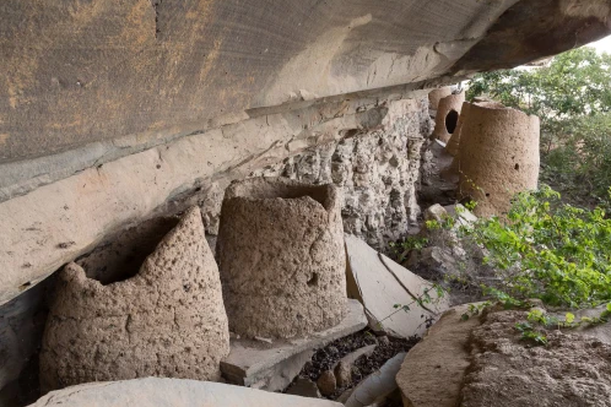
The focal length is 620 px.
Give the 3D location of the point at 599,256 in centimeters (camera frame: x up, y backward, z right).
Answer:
(-31, -357, 170)

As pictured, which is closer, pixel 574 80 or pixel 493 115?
pixel 493 115

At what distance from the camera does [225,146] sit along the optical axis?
7.64 feet

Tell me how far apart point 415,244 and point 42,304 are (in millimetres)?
2937

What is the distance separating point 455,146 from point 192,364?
575 centimetres

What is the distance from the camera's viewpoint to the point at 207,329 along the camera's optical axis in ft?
6.94

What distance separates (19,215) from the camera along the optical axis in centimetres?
151

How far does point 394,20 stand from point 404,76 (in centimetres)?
62

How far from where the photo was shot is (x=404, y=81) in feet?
9.75

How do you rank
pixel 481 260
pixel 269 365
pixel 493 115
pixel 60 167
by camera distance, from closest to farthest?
pixel 60 167 → pixel 269 365 → pixel 481 260 → pixel 493 115

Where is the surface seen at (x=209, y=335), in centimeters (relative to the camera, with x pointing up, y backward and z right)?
(-45, -213, -33)

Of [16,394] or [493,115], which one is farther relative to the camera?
[493,115]

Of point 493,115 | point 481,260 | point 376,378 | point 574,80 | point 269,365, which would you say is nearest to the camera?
point 269,365

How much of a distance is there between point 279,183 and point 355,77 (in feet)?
2.04

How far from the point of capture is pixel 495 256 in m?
3.67

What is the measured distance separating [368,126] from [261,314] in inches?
61.1

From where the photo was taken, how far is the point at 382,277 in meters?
3.77

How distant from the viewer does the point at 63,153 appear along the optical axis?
4.95 ft

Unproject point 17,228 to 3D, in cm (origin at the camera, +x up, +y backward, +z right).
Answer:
(-6, -151, -69)

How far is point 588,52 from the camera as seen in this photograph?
9885 mm

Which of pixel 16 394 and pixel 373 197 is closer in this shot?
pixel 16 394

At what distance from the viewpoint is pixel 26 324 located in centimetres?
207

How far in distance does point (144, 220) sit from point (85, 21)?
113 centimetres
